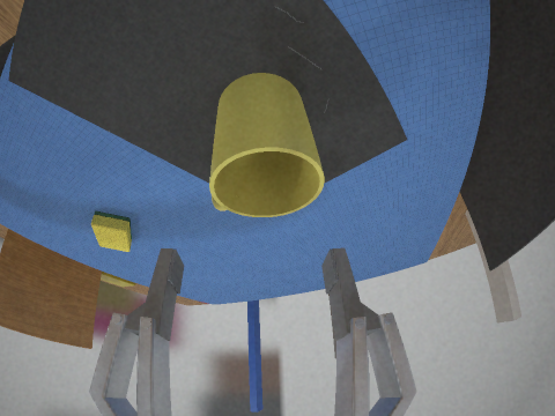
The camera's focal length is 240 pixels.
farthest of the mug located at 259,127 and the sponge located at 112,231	The sponge.
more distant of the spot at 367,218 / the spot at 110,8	The spot at 367,218.
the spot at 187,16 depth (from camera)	125 mm.
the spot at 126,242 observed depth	363 mm.
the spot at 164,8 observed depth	116 mm.
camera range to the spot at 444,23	131 mm.
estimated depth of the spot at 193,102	191 mm.
